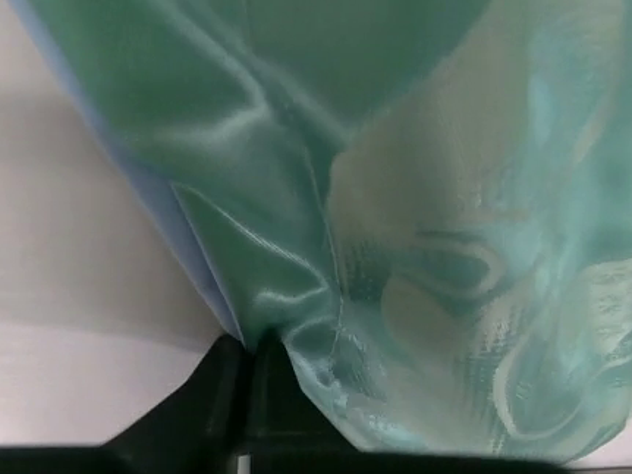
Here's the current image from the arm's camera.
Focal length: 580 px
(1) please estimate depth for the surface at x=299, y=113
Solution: about 10.9 cm
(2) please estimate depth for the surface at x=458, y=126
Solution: about 12.1 cm
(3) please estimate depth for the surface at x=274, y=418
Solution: about 8.9 cm
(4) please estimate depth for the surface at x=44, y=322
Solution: about 11.2 cm
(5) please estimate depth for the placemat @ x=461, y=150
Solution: about 12.4 cm
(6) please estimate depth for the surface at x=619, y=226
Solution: about 15.7 cm
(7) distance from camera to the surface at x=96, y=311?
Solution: about 11.4 cm
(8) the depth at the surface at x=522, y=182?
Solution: about 13.5 cm
